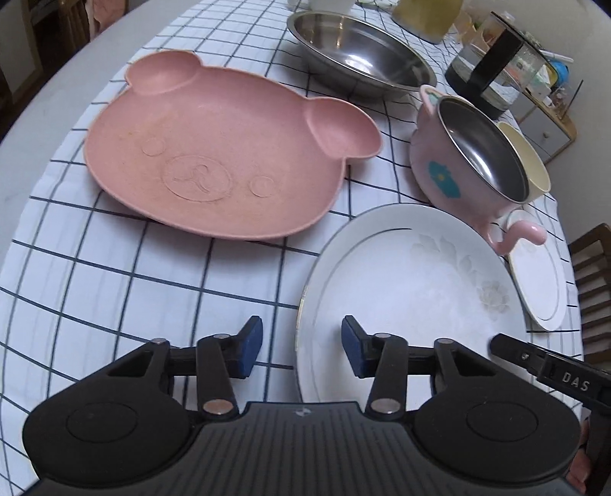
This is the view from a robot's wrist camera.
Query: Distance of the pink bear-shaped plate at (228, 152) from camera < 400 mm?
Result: Yep
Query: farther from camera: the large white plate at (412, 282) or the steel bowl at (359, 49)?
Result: The steel bowl
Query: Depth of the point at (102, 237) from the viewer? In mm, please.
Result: 158 mm
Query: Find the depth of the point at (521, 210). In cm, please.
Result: 29.6 cm
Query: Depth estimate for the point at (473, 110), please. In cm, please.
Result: 22.9 cm
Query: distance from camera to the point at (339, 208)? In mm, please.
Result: 217 mm
